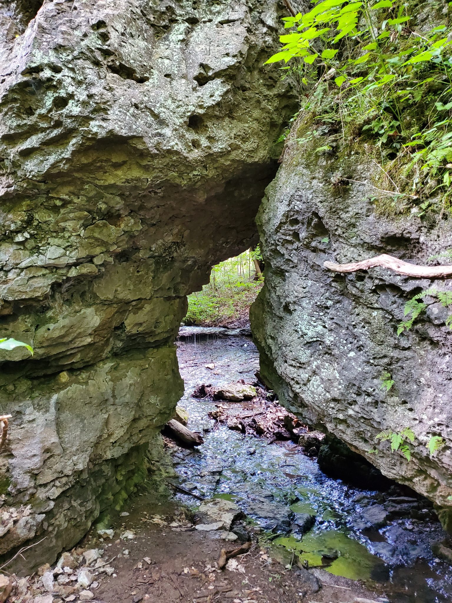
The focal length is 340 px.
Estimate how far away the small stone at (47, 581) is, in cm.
307.8
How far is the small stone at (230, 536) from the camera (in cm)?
402.0
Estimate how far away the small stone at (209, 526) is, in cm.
419.9
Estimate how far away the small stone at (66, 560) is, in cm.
332.8
